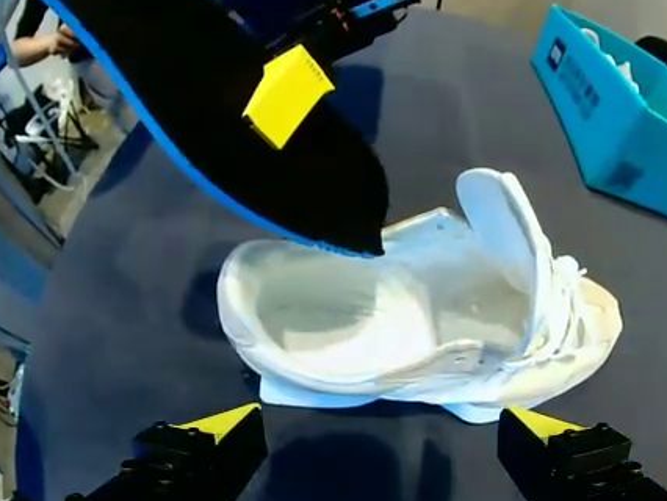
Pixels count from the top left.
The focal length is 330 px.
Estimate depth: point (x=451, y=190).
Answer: 31.4 cm
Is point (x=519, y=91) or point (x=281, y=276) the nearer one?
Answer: point (x=281, y=276)
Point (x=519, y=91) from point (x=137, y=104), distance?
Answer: 53.2 cm
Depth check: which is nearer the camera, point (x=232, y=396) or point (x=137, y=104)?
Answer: point (x=137, y=104)
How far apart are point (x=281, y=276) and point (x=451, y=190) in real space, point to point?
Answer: 21.5 cm
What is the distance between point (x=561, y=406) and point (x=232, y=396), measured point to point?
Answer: 26.4 cm
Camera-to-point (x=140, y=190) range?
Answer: 34.8 cm
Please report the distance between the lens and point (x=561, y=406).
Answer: 19.7 cm
